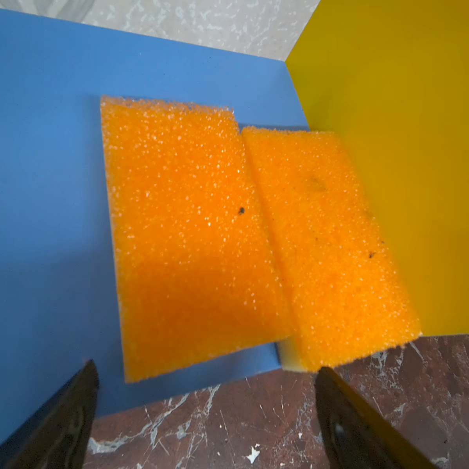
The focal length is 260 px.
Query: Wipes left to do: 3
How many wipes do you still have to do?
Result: I still have 3 wipes left to do.
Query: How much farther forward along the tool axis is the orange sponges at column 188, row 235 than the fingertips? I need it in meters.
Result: 0.039 m.
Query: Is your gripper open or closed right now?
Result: Open
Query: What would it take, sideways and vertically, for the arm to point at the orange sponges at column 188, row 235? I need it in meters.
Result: Left: 0.006 m, then up: 0.036 m.
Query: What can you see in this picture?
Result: Two orange sponges lie partly overlapping by a flat blue surface, with a yellow surface beside them, a reddish-brown marbled surface below and the dark tips of your gripper at the bottom.
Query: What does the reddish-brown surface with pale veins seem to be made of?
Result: Marble or similar stone
